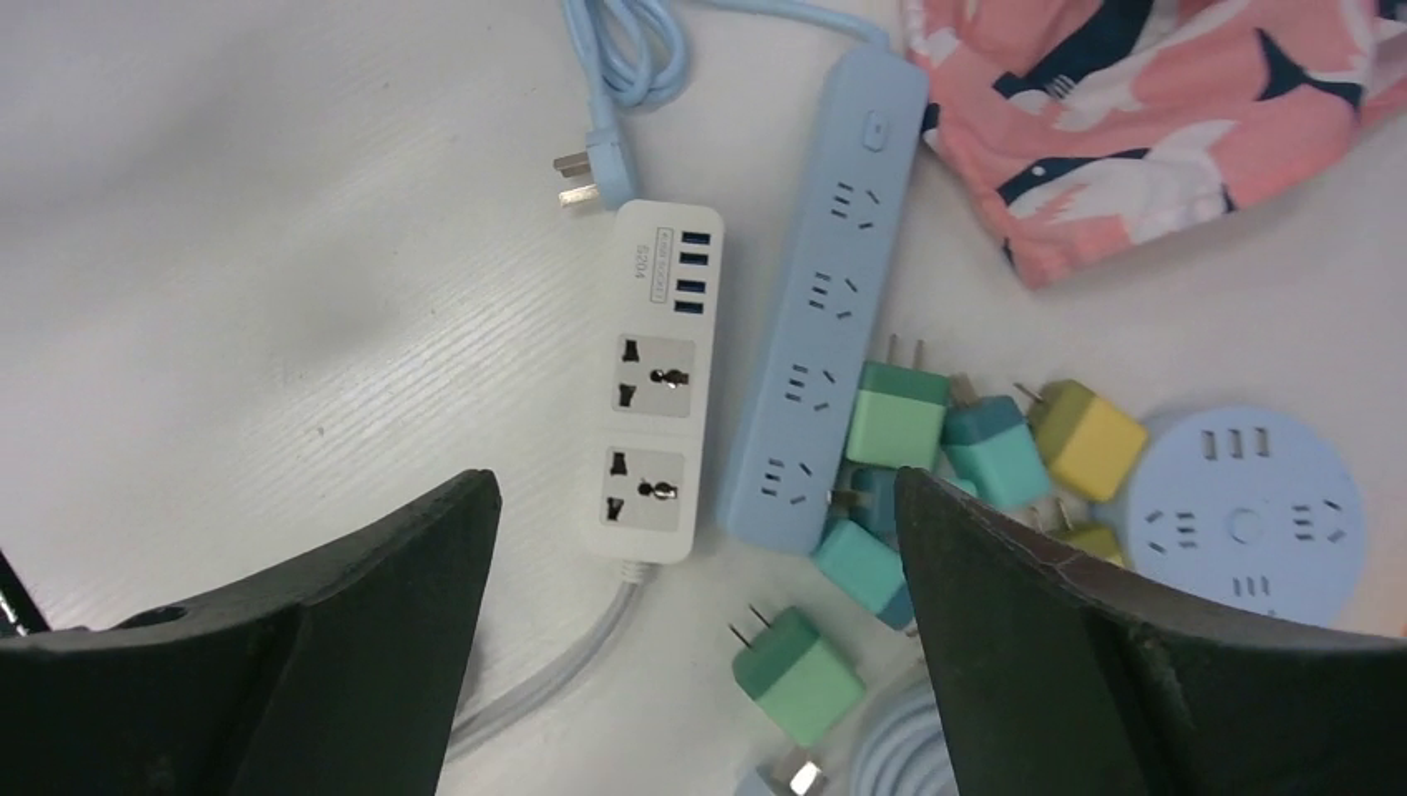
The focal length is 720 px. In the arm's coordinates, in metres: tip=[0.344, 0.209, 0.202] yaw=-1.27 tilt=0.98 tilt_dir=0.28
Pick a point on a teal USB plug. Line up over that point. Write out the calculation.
Teal USB plug: at (989, 446)
Where the gripper would land: (680, 474)
Offset right in the image ≈ 0.130 m
Offset up in the image ≈ 0.012 m
Image right, in the arm's axes = (cos(yaw), sin(yaw)) = (cos(-1.27), sin(-1.27)) = (0.296, -0.955)
Image up, in the arm's axes = (-sin(yaw), cos(yaw)) = (0.955, 0.296)
Move = offset right · image right + offset up · image up = 0.130 · (0.296, -0.955) + 0.012 · (0.955, 0.296) = (0.050, -0.121) m
Goal = tip + move = (0.344, 0.209) + (0.050, -0.121) = (0.394, 0.088) m
Distance to move = √(0.050² + (-0.121)²) = 0.131 m
Already lined up (within 0.02 m)? 0.131 ≥ 0.02, so no
